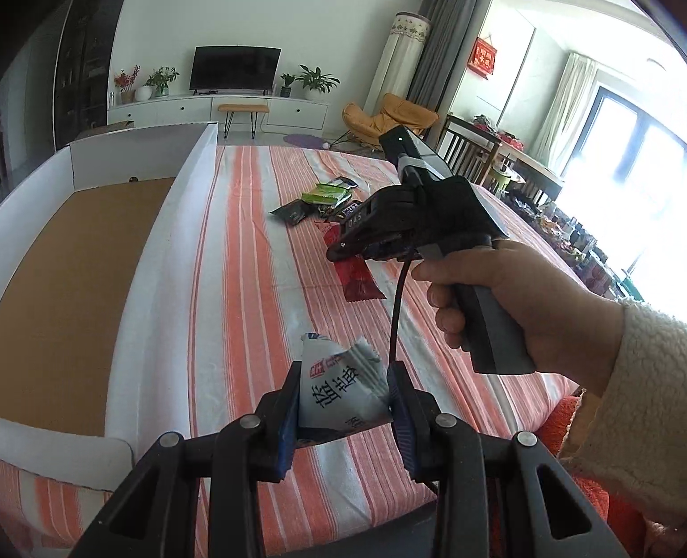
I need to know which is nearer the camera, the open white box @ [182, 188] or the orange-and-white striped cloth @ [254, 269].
the open white box
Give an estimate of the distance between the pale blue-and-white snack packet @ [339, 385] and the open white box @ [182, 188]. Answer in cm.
20.5 cm
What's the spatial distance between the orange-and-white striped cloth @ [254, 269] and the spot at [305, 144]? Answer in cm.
244.8 cm
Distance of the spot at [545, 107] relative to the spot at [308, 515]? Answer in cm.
414.6 cm
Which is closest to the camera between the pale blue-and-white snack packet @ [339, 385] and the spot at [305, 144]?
the pale blue-and-white snack packet @ [339, 385]
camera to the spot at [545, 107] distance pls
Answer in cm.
229.5 cm
